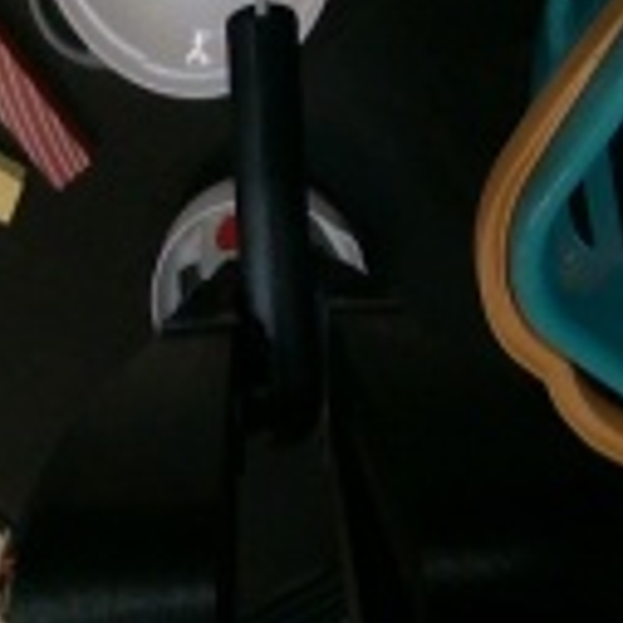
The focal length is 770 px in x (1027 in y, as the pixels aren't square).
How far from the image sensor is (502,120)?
1.241 ft

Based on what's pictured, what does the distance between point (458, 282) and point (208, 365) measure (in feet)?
1.13

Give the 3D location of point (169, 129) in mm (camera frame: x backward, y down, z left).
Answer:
(-379, -68, 72)

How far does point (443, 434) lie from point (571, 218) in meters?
0.24

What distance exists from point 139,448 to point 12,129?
0.32 metres

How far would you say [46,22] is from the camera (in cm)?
29.6

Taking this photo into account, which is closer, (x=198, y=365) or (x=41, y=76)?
(x=198, y=365)

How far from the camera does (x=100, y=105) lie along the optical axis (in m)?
0.37

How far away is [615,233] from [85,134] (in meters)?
0.25

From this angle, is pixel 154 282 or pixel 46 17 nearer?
pixel 46 17

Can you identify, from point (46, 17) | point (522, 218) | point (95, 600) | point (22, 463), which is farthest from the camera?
point (22, 463)

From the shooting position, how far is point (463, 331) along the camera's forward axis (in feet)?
1.48

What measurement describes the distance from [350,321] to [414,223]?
307 mm

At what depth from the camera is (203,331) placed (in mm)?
111

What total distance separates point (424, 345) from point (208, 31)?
241 millimetres

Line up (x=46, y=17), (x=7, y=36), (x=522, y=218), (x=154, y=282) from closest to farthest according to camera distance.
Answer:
(x=522, y=218) < (x=46, y=17) < (x=7, y=36) < (x=154, y=282)

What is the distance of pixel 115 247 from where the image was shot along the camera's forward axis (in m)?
0.42

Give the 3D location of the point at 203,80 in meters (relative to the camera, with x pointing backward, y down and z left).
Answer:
(-0.307, -0.071, 0.044)

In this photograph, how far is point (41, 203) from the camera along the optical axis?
0.40m

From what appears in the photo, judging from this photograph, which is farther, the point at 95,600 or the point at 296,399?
the point at 296,399

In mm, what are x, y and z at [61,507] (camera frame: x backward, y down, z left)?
(-77, 15, 25)

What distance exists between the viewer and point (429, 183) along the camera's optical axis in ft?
1.31

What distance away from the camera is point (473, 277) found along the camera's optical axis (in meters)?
0.43
